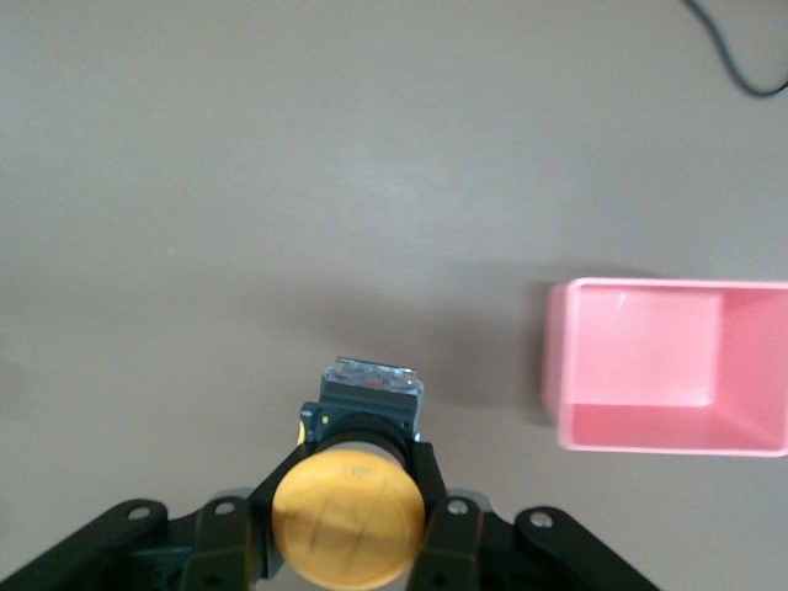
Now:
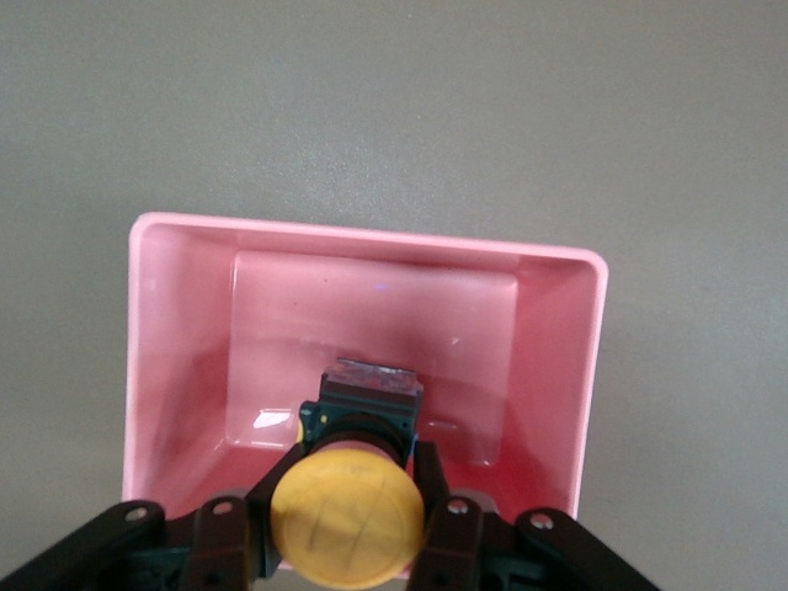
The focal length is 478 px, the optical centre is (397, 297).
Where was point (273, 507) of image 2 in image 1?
on the gripper
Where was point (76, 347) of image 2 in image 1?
[455, 347]
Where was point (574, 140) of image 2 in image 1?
[749, 207]
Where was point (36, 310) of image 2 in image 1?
[431, 327]
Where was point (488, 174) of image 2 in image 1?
[698, 230]
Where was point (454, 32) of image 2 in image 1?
[676, 149]
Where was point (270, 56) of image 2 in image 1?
[568, 170]
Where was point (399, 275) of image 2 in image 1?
[648, 293]
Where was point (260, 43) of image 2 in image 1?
[562, 163]
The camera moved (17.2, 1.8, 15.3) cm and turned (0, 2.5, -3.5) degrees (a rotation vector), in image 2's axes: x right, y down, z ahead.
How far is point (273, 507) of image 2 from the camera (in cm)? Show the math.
Same point in image 1: it moves with the camera, so can't triangulate
Depth ≈ 11.7 cm
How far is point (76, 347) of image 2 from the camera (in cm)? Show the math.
Same point in image 1: (455, 347)
Lens distortion: small
Corrected for the turn = (455, 347) rotated by (0, -2.5, 3.5) degrees = (431, 350)
Parallax in x = 431 − 76 = 355 px
Pixels from centre = 431 − 397 = 34 px
Depth = (focal length × move right − pixels from centre × move ahead) ÷ parallax = (478 × 17.2 − 34 × 15.3) ÷ 355 = (8221.6 − 520.2) ÷ 355 = 7701.4 ÷ 355 = 21.7 cm
